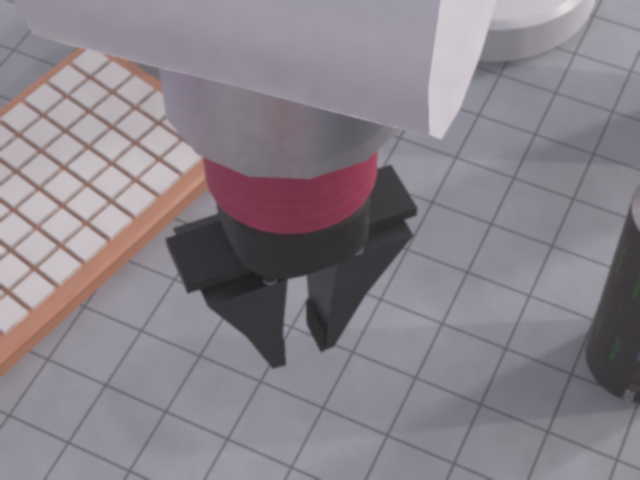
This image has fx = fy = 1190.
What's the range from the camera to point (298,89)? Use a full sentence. In this image, the depth of point (298,89) is roughly 0.310 m.
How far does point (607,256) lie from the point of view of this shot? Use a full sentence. From the viewpoint of this photo, point (607,256) is 0.649 m away.
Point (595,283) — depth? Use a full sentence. Seen from the camera, point (595,283) lies at a depth of 0.639 m.
